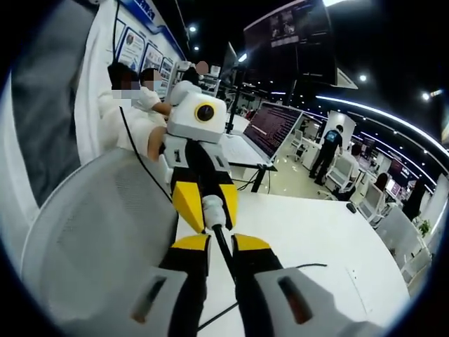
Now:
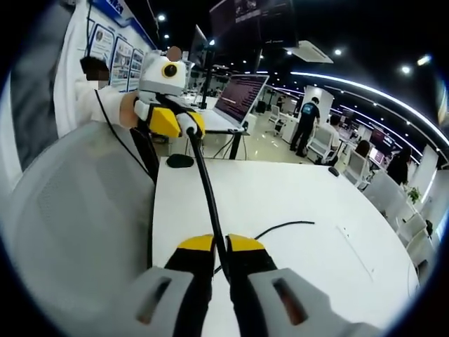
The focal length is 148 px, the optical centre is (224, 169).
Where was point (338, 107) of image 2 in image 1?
[359, 133]
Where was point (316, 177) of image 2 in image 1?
[333, 215]
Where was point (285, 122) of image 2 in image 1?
[307, 148]
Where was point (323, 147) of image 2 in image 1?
[342, 177]
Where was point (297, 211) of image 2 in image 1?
[313, 252]
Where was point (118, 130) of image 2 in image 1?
[146, 159]
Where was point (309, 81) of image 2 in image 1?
[333, 106]
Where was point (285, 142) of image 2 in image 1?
[305, 169]
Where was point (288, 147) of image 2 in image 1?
[308, 174]
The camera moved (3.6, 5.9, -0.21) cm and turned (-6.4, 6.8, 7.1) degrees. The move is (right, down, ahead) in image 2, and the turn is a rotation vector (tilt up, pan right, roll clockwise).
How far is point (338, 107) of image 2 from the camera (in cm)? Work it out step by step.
In image 1: (359, 133)
Lens distortion: too large to triangulate
Estimated depth ~ 431.0 cm
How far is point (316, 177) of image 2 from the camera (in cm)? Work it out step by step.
In image 1: (333, 215)
Lens distortion: too large to triangulate
Estimated depth ~ 70.6 cm
